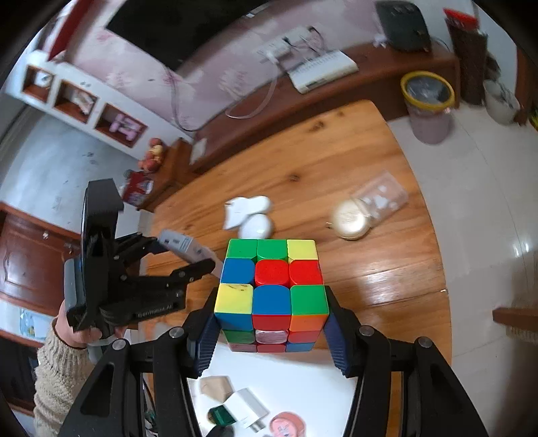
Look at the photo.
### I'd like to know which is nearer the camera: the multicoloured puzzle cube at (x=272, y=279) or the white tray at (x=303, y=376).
multicoloured puzzle cube

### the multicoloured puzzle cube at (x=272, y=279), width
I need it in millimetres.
53

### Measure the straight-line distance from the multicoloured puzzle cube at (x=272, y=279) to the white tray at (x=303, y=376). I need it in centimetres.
19.8

